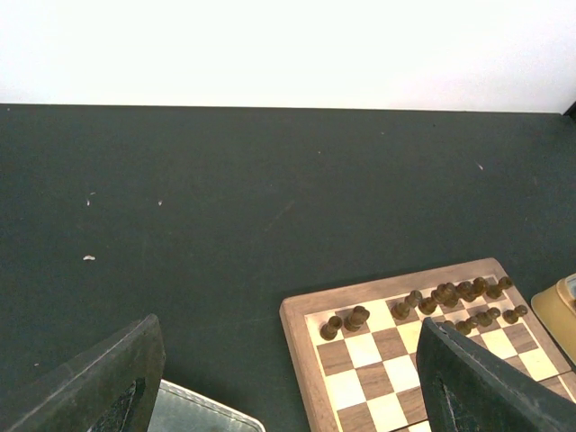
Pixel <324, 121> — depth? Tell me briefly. About 60.6cm.
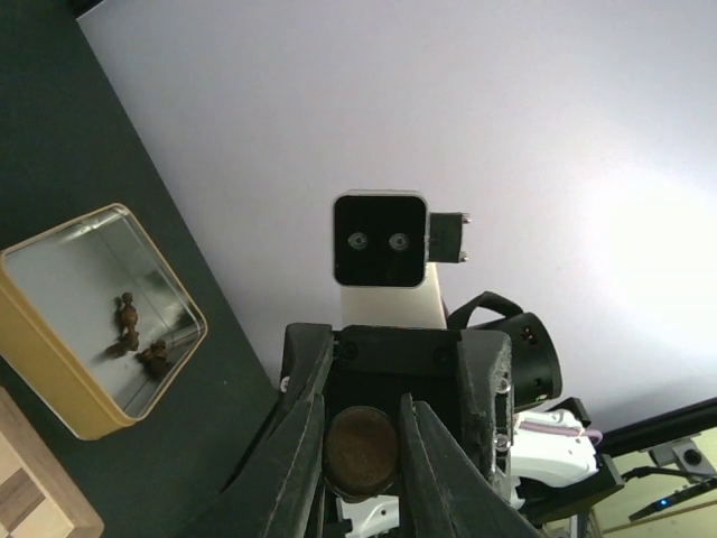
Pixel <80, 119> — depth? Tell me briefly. About 56.5cm.
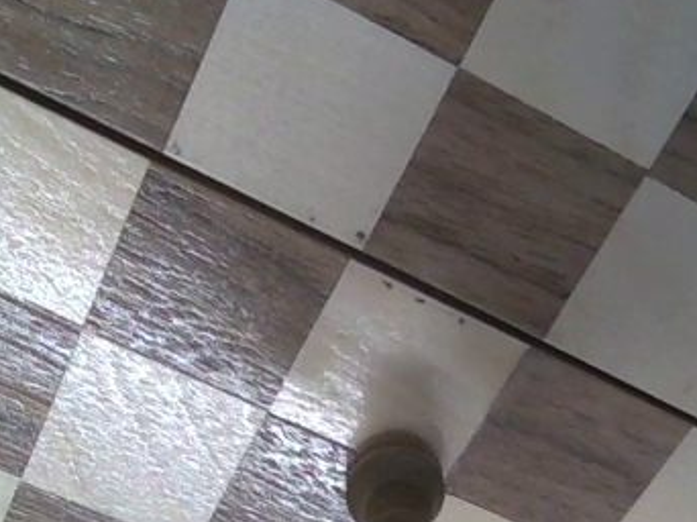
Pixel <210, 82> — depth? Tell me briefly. About 10.9cm.
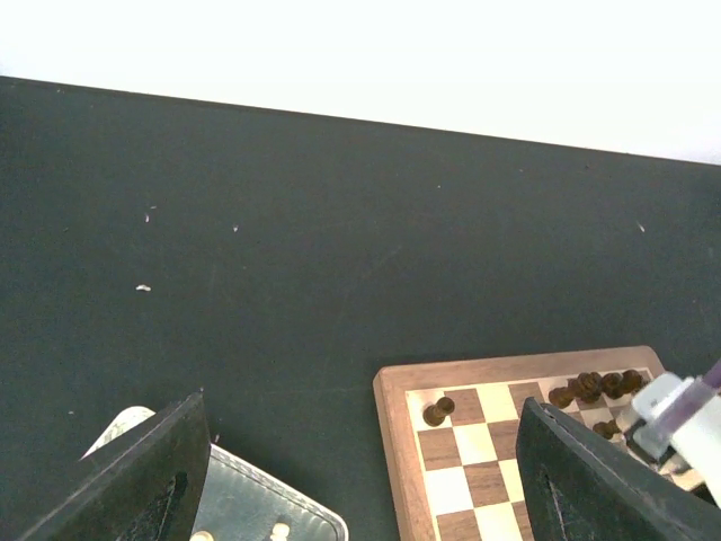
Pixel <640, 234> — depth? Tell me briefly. About 57.1cm.
